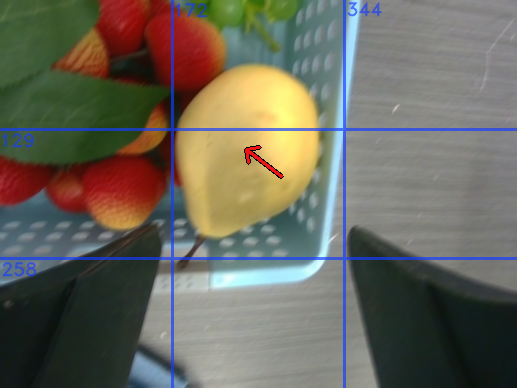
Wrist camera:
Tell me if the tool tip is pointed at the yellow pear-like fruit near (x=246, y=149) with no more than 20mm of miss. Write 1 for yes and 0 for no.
0

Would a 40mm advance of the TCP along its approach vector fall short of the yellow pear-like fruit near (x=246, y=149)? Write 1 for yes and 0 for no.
0

